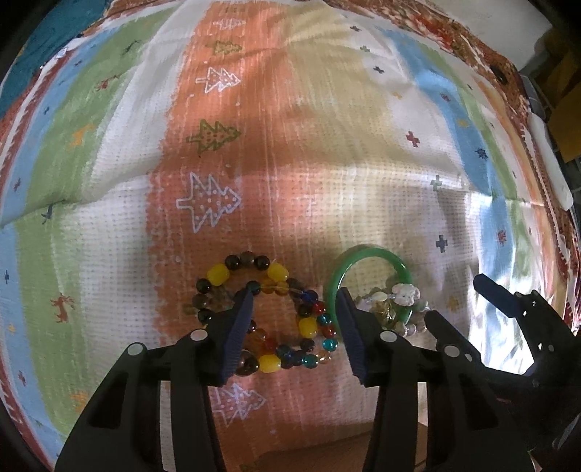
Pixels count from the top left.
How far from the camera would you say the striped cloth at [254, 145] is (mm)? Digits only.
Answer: 154
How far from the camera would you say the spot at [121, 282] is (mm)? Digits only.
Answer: 112
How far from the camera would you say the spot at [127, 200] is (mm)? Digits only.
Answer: 116
